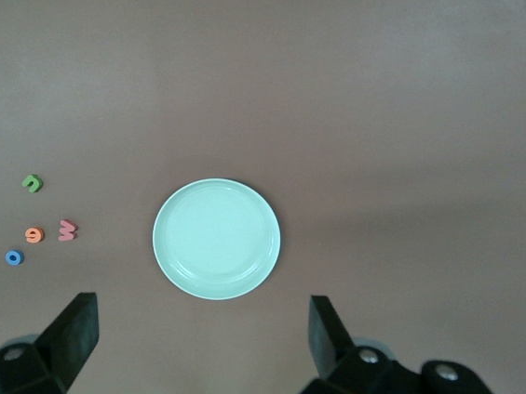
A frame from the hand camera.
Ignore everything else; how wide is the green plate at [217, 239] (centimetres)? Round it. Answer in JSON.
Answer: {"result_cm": 20}
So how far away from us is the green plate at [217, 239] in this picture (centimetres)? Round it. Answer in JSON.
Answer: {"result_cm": 58}
